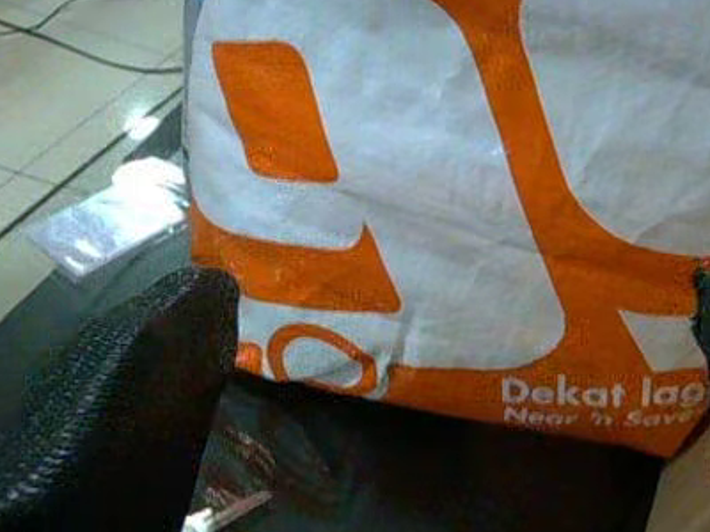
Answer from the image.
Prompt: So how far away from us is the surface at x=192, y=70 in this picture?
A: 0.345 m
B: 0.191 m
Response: A: 0.345 m

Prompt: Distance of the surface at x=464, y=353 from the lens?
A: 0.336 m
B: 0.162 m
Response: A: 0.336 m

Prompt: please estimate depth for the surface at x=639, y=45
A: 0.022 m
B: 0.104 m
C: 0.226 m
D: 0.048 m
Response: C: 0.226 m

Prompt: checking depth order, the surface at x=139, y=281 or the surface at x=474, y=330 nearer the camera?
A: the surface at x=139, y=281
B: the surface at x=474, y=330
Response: B: the surface at x=474, y=330

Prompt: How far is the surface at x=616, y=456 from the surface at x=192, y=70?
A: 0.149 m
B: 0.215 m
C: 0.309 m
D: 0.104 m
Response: C: 0.309 m

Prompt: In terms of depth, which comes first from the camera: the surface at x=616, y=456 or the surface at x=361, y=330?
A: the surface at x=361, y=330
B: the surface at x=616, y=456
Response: A: the surface at x=361, y=330

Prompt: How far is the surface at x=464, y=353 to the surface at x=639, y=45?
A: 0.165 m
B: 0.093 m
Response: A: 0.165 m

